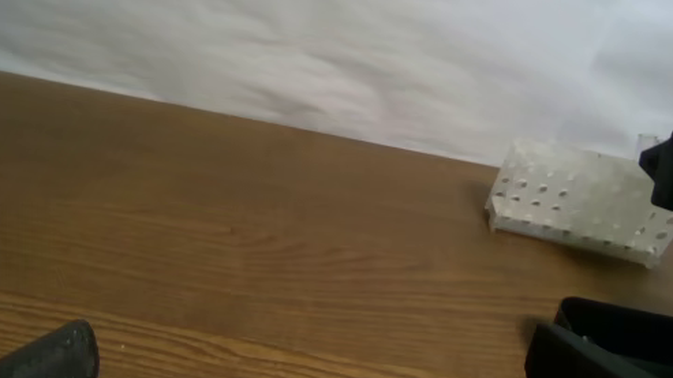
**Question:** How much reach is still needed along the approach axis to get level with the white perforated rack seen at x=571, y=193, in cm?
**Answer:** 34.7 cm

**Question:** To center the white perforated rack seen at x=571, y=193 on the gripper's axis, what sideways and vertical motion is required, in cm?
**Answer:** Right 24.8 cm and down 13.4 cm

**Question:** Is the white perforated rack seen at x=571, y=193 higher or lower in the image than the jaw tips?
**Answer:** Higher

